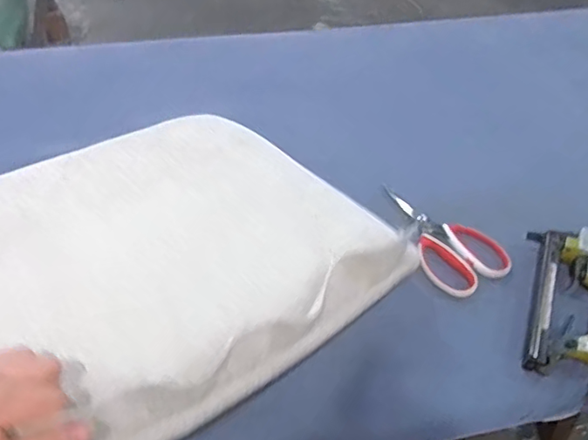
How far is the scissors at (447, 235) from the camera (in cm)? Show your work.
Edges: (388, 196), (508, 254)
Actual span across the line of sight ≈ 16.0 cm
Span in pixels = √((508 - 388)² + (254 - 196)²) = 133 px
Focal length ≈ 550 px
Depth = focal length · actual span / span in pixels = 550 · 16.0 / 133 = 66.2 cm
